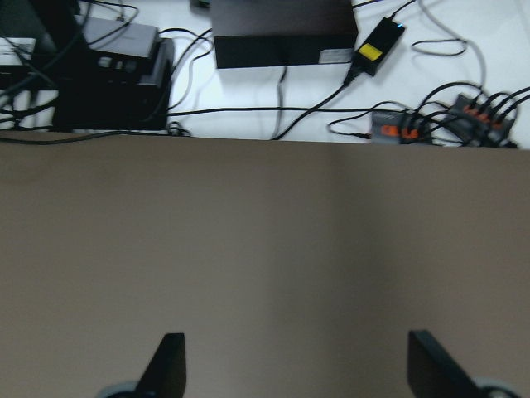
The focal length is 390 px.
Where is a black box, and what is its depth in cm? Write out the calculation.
Position in the image: (257, 32)
Edge pixels: (214, 33), (357, 33)
Size in pixels = 357 - 214 = 143 px
Physical size ≈ 22.8 cm
Distance from the camera = focal length * physical size / size in pixels = 390 * 22.8 / 143 = 62.2 cm
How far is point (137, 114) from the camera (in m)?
0.54
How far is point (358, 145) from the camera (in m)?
0.51
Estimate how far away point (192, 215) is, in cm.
42.7
